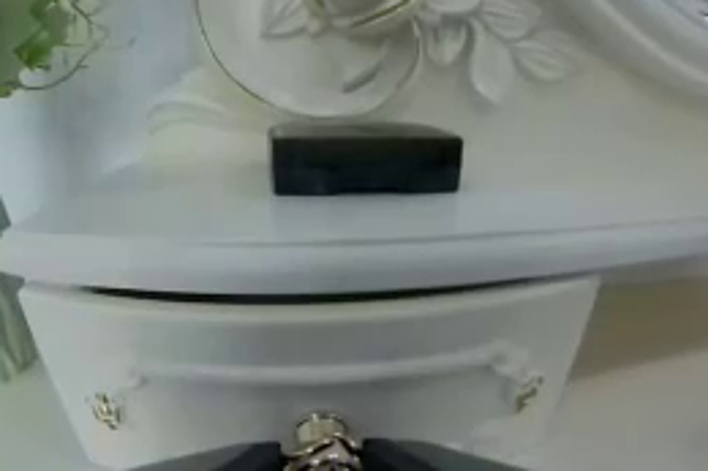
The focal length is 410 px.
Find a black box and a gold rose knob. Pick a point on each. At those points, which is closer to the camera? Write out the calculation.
Black box: pixel (368, 159), depth ~ 12.4 cm
Gold rose knob: pixel (322, 458), depth ~ 9.9 cm
Compare the depths: 9.9 < 12.4
Closer to the camera: gold rose knob
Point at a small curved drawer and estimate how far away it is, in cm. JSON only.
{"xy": [311, 349], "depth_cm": 10.3}
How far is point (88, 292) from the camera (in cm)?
10.0
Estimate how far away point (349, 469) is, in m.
0.098
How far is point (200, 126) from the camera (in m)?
0.206
